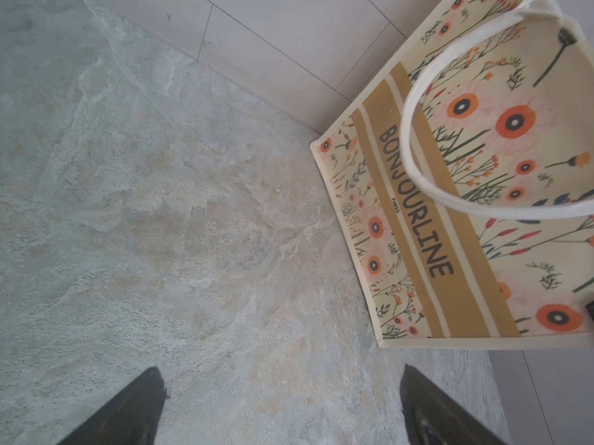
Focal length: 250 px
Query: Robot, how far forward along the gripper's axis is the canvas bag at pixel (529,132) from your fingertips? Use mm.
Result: 200 mm
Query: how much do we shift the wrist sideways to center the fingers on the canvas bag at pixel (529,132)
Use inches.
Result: 9.6 in to the right
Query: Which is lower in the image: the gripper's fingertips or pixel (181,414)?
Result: pixel (181,414)
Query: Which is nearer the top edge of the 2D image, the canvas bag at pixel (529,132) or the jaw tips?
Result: the canvas bag at pixel (529,132)
